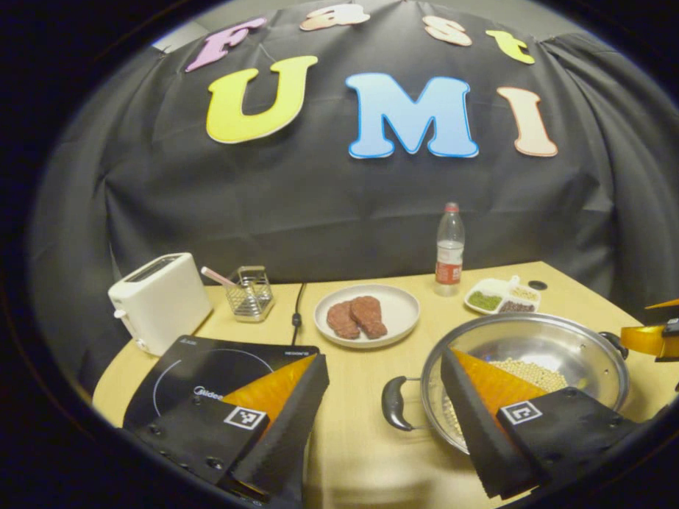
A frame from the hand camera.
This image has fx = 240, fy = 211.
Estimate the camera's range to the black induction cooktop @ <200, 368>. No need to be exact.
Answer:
Around 262 mm
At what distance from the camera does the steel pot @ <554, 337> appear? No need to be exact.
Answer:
Around 213 mm
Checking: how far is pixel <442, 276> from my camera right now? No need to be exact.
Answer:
Around 477 mm
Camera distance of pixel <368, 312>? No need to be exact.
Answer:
Around 447 mm
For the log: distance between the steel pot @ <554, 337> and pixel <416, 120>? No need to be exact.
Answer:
Around 630 mm
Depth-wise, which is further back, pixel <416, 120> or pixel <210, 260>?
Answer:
Pixel <210, 260>
